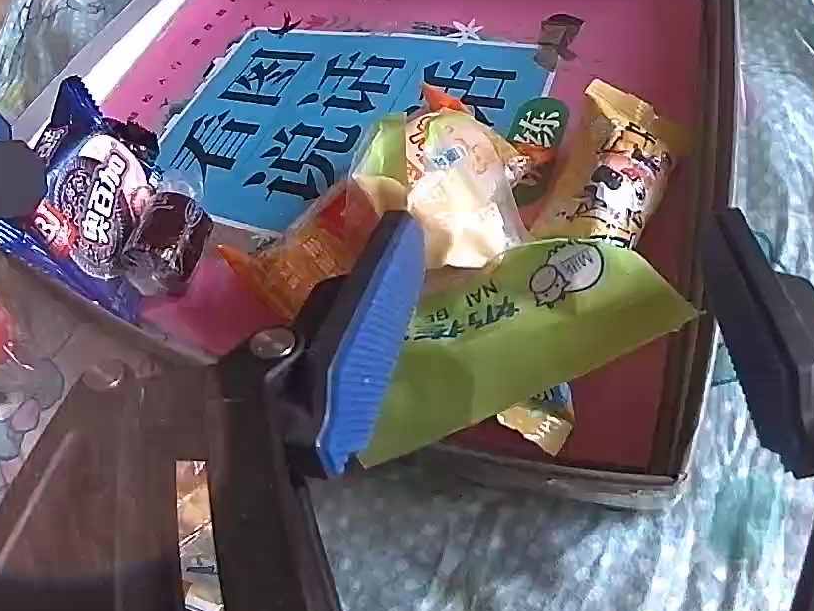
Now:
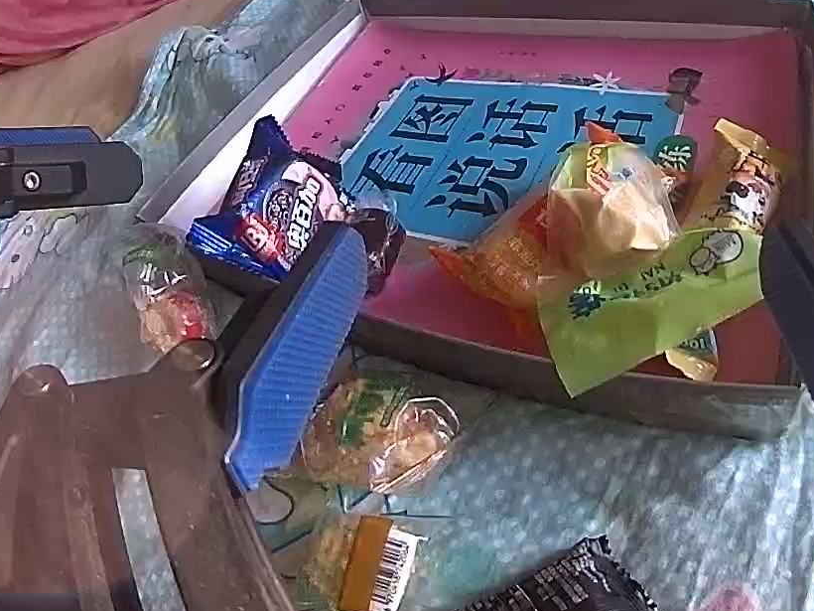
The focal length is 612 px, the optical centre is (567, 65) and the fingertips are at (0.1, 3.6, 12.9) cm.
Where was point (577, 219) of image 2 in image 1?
[377, 219]
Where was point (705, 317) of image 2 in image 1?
[544, 374]
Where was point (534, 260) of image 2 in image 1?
[336, 270]
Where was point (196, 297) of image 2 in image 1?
out of view
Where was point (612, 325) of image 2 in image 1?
[415, 378]
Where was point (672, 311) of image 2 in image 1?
[494, 365]
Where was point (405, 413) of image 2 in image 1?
[184, 463]
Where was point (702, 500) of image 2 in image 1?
[558, 587]
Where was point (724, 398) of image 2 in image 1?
[575, 485]
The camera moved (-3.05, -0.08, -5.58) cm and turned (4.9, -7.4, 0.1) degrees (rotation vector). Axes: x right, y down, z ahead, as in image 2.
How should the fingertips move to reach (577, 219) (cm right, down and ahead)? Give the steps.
Match in image 1: (377, 219)
Lens distortion: small
Corrected for the turn = (377, 219) rotated by (-4.9, 7.4, -0.1) degrees = (457, 271)
Parallax in x = 457 - 577 = -120 px
Pixels from centre = 457 - 567 = -110 px
Depth = (focal length * move right - pixels from centre * move ahead) / parallax = (612 * (-3.05) - (-110) * (-5.58)) / (-120) = (-1866.6 - 613.8) / (-120) = -2480.4 / (-120) = 20.7 cm
Right of the camera = (x - centre x) * depth / focal length = (577 - 567) * 20.7 / 612 = 0.3 cm
Down from the camera = (y - centre y) * depth / focal length = (219 - 65) * 20.7 / 612 = 5.2 cm
Offset = (right, down, depth) - fingertips = (0.3, 5.2, 20.7) - (0.1, 3.6, 12.9) = (0.2, 1.6, 7.8) cm
Is that point where the fingertips would close? no
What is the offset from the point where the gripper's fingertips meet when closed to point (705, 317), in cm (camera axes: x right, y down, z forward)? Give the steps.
Match in image 1: (544, 374)
Lens distortion: noticeable, but triangulation still works here
Corrected for the turn = (544, 374) rotated by (-4.9, 7.4, -0.1) degrees = (625, 444)
Parallax in y = 444 - 317 = 127 px
Pixels from centre = 444 - 65 = 379 px
Depth = (focal length * move down - pixels from centre * move ahead) / parallax = (612 * (-0.08) - 379 * (-5.58)) / 127 = (-48.96 - (-2114.82)) / 127 = 2065.86 / 127 = 16.3 cm
Right of the camera: about 4.0 cm
Down from the camera: about 7.2 cm
Offset = (right, down, depth) - fingertips = (4.0, 7.2, 16.3) - (0.1, 3.6, 12.9) = (3.9, 3.6, 3.4) cm
Is that point where the fingertips would close? no
